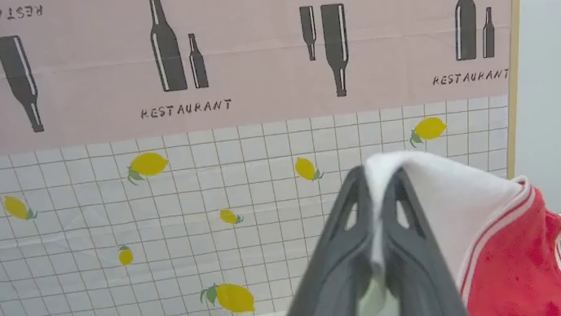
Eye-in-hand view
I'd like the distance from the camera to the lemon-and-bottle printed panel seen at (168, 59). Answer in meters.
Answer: about 0.781 m
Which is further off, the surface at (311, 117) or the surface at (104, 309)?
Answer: the surface at (104, 309)
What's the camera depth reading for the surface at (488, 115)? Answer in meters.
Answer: about 0.792 m
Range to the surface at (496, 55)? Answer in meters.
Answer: about 0.751 m
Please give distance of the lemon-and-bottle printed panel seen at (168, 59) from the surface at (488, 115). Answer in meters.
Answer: about 0.656 m
